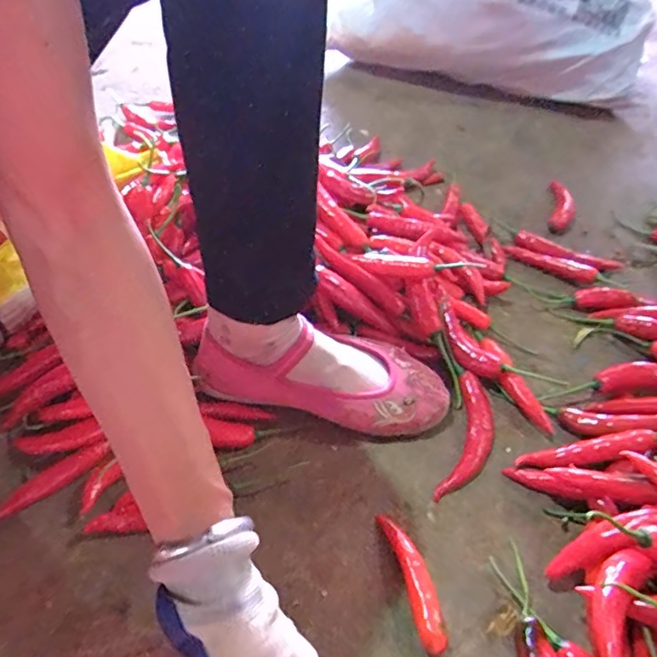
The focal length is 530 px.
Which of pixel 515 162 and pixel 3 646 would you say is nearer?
pixel 3 646

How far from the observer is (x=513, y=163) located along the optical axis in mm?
744

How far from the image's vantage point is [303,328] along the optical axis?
44.4cm

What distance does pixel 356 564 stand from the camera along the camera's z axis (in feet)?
1.314

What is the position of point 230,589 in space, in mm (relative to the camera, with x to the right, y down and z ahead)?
(-52, 137, 279)

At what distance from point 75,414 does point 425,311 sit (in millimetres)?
333

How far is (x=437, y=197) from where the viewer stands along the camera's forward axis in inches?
27.58

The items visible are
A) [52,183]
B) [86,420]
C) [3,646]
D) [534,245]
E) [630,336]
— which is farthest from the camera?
[534,245]

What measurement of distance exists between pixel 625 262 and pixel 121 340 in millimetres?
562

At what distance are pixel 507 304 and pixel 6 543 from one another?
0.507m

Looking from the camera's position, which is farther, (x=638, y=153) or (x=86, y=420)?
(x=638, y=153)

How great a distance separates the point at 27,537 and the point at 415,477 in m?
0.309

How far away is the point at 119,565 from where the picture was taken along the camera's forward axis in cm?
39.7

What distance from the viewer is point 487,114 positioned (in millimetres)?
815

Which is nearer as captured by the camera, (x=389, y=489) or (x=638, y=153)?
(x=389, y=489)

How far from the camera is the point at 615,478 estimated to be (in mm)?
386

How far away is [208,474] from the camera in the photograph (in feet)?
0.978

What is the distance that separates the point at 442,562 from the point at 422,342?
0.648 feet

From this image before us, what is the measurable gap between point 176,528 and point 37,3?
10.05 inches

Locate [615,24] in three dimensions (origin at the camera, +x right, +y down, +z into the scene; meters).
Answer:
(0.414, -0.439, 0.767)

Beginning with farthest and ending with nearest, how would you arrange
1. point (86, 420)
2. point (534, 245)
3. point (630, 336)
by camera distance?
point (534, 245) > point (630, 336) > point (86, 420)

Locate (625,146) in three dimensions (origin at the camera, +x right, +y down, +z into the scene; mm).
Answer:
(459, -280, 821)

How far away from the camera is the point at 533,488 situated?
435 mm
